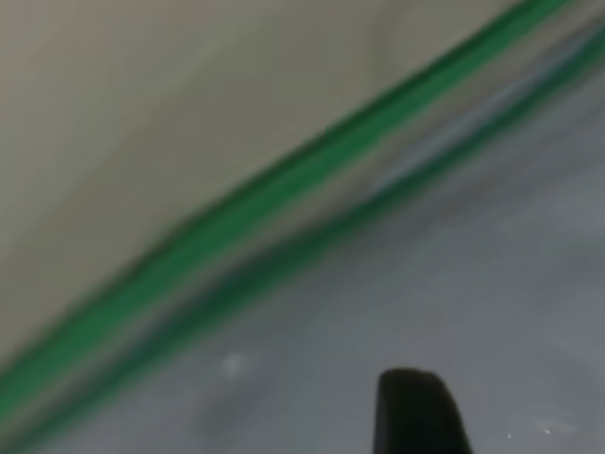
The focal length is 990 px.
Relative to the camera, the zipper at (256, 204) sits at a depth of 28.7 cm.
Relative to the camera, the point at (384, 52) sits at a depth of 29.2 cm.
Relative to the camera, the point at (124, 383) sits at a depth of 28.3 cm.
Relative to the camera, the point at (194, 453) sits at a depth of 28.2 cm.
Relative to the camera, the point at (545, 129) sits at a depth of 29.0 cm.
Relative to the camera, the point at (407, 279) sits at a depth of 28.5 cm.
